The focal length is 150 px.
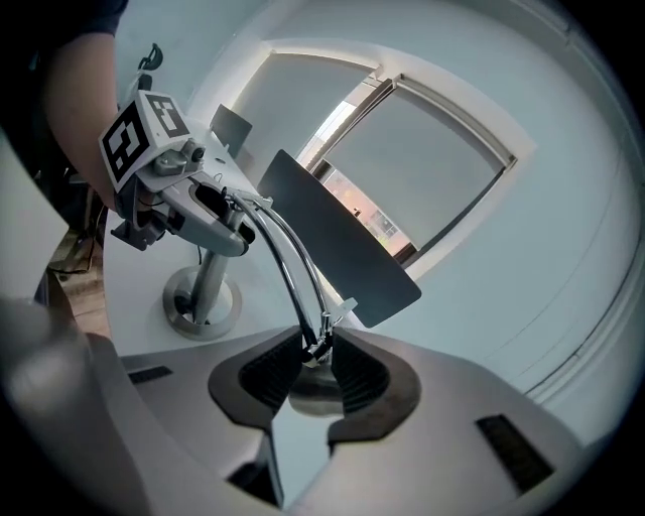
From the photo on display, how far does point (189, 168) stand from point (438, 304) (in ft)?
2.347

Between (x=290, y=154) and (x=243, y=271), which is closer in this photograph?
(x=243, y=271)

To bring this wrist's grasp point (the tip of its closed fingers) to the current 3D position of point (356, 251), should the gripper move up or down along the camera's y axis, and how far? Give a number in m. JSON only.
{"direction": "up", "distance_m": 0.066}

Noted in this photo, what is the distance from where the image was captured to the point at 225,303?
0.272 meters

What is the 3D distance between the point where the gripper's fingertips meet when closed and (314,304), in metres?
0.374

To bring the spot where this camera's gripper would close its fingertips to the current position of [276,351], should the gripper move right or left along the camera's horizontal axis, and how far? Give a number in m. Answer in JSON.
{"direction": "left", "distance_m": 0.018}

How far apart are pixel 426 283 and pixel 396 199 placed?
0.419 meters

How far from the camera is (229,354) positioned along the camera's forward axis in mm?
61

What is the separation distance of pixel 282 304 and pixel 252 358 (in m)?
0.346

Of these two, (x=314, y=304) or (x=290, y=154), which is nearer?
(x=314, y=304)

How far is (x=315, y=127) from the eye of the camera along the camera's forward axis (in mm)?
740

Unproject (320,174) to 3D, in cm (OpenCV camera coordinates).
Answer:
(-0.4, -50.3, 88.7)

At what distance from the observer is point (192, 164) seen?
0.127 meters

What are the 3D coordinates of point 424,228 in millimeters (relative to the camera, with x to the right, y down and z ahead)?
(484, -127, 631)

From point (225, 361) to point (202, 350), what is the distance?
0.051 feet

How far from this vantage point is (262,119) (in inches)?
35.41

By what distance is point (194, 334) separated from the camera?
19.6 centimetres

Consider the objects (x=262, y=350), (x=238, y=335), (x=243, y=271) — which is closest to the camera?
(x=262, y=350)

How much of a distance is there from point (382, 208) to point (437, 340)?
2.076 feet

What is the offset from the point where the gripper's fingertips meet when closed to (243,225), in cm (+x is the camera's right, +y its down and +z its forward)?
(-9.0, -9.0, 6.9)

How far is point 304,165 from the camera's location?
881mm

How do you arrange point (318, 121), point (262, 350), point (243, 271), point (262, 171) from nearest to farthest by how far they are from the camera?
1. point (262, 350)
2. point (243, 271)
3. point (318, 121)
4. point (262, 171)

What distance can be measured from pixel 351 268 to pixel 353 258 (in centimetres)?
3.6

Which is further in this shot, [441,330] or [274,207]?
[274,207]

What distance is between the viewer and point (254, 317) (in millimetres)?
309

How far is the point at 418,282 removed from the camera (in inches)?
18.63

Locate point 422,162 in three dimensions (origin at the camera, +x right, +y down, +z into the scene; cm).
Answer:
(47.4, -43.4, 57.3)
